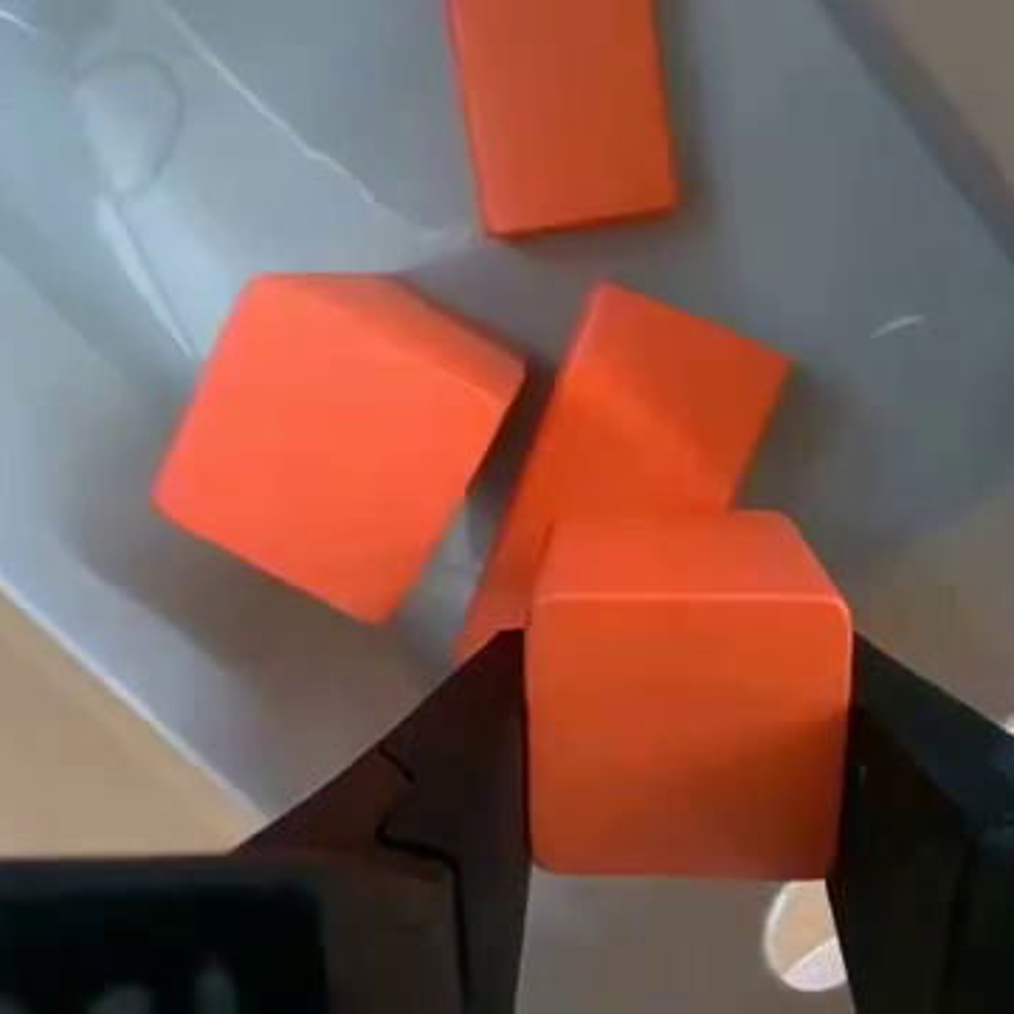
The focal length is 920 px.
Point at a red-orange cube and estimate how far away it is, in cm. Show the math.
Pixel: (688, 649)
Opposite edges: (528, 695), (849, 695)
Apparent size = 849 - 528 = 321 px
Actual size: about 3.0 cm
Distance = focal length * actual size / apparent size = 920 * 3.0 / 321 = 8.6 cm
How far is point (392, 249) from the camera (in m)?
0.152
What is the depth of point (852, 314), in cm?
15.1
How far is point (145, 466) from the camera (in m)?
0.147
